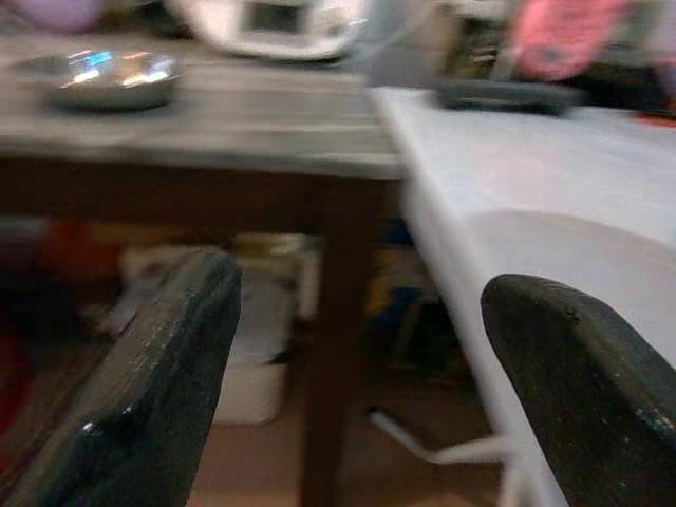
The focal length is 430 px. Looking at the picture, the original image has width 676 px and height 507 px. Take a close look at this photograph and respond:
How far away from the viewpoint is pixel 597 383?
65mm

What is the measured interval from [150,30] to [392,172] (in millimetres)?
708

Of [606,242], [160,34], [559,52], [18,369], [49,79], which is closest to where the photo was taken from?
[606,242]

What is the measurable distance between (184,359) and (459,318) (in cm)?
19.9

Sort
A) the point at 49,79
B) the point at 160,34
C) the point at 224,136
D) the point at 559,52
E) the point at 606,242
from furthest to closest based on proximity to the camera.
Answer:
1. the point at 160,34
2. the point at 559,52
3. the point at 49,79
4. the point at 224,136
5. the point at 606,242

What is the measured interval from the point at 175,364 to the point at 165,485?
1.9 cm

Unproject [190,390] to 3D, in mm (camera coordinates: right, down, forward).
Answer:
(-25, 23, 69)

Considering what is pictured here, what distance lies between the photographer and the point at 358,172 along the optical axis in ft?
1.215

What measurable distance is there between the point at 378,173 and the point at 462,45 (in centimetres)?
57.7

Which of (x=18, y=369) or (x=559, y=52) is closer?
(x=559, y=52)

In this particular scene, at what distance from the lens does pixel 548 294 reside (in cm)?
8.2

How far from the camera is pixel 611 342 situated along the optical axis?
6.6 cm

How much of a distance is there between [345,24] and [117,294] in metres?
0.794

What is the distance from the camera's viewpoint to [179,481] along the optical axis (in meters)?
0.068

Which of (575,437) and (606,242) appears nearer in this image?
(575,437)

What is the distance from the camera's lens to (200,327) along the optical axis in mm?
72

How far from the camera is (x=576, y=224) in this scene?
0.288m

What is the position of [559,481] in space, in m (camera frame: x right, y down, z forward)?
(0.039, 0.041, 0.075)

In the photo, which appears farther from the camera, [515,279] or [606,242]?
[606,242]

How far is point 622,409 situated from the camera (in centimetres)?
6.1

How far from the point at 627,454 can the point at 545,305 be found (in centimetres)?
2.7

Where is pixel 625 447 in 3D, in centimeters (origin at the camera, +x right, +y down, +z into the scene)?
(4.1, 2.8, 6.0)

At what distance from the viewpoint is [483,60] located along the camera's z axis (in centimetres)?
69.4
